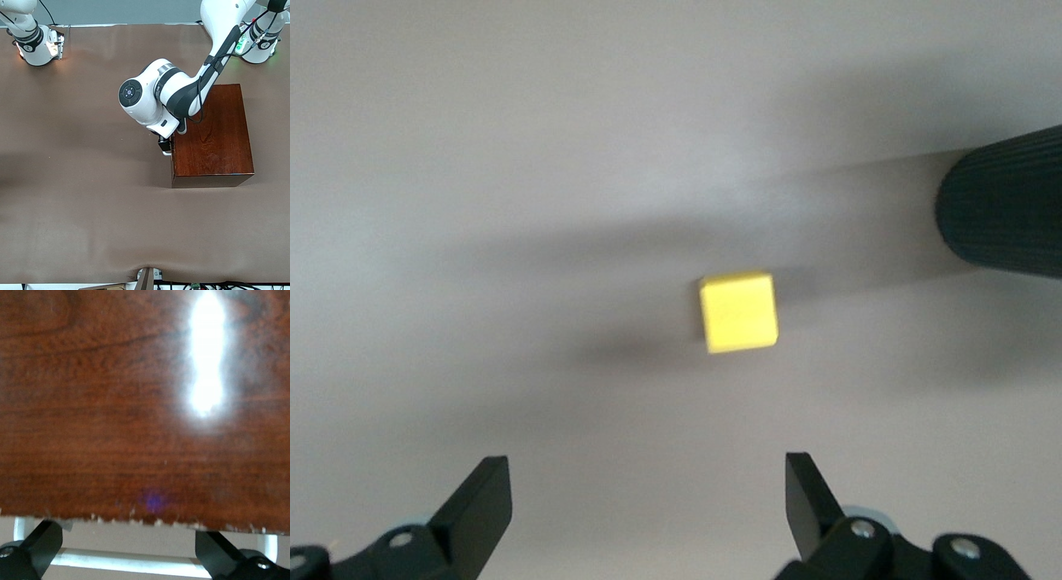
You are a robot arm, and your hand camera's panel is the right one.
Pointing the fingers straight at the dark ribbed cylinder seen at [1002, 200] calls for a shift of 217 mm right and 102 mm up.
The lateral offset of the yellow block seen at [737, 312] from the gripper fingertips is 56 mm right.
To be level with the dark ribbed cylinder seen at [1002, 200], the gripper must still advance 140 mm.
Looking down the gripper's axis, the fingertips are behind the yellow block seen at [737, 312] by 187 mm.
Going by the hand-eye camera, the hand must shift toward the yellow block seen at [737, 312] up.
